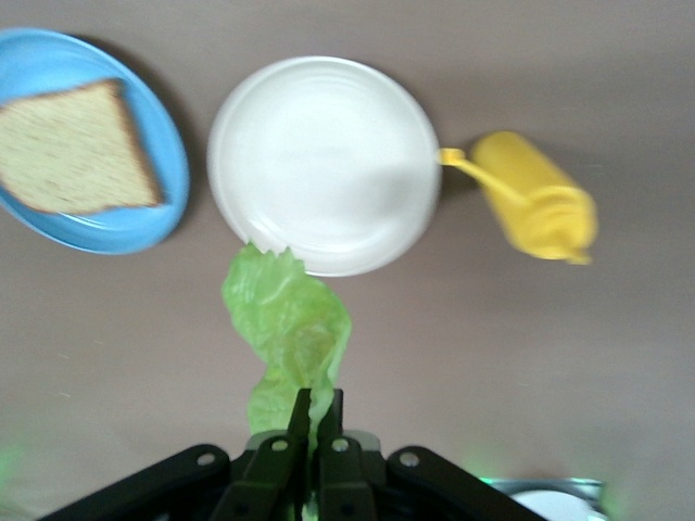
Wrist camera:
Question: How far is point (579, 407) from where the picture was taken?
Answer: ~53.0 centimetres

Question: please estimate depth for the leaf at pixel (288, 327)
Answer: ~15.3 centimetres

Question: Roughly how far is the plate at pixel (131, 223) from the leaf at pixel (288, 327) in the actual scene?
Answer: ~33.0 centimetres

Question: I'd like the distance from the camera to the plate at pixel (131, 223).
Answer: ~41.3 centimetres

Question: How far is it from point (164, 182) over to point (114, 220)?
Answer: ~7.1 centimetres

